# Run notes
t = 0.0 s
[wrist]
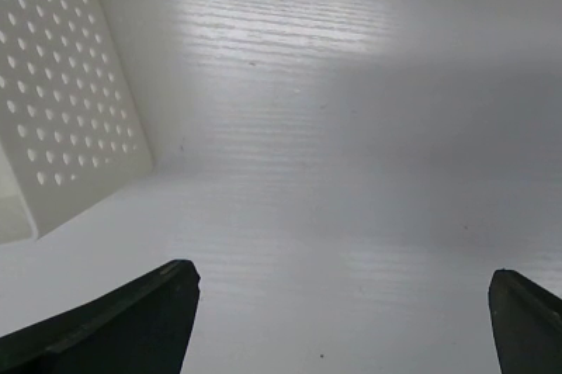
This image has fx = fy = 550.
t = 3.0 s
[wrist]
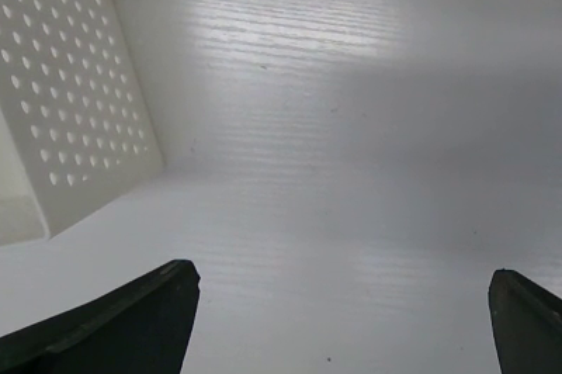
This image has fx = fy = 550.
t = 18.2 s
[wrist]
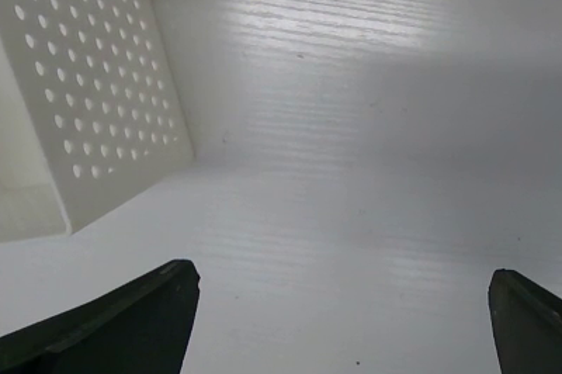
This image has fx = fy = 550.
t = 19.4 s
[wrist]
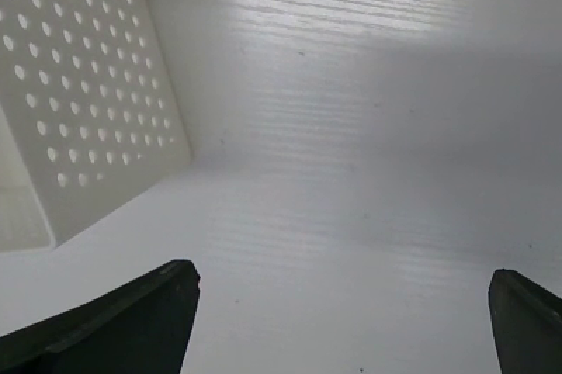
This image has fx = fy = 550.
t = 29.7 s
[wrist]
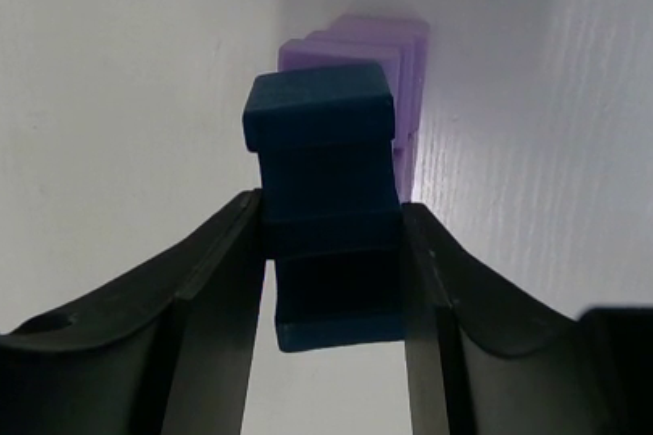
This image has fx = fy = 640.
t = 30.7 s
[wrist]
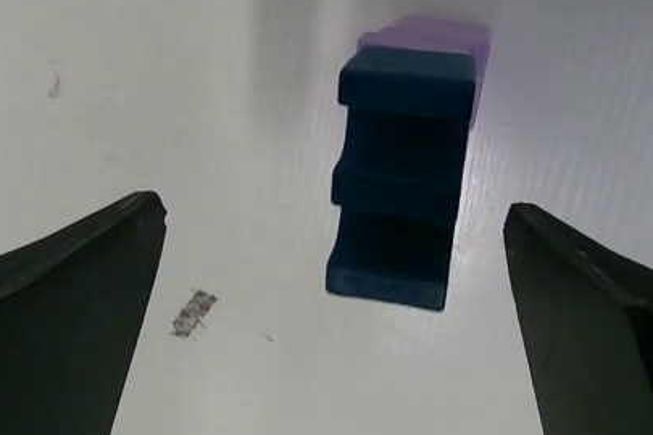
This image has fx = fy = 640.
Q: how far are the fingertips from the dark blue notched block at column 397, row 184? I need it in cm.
1.7 centimetres from the fingertips.

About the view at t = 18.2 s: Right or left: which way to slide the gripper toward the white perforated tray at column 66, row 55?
I'm going with left.

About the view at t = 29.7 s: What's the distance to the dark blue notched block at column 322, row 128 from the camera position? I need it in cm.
12.7 centimetres from the camera.

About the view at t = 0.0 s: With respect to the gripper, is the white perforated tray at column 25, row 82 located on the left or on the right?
That's left.

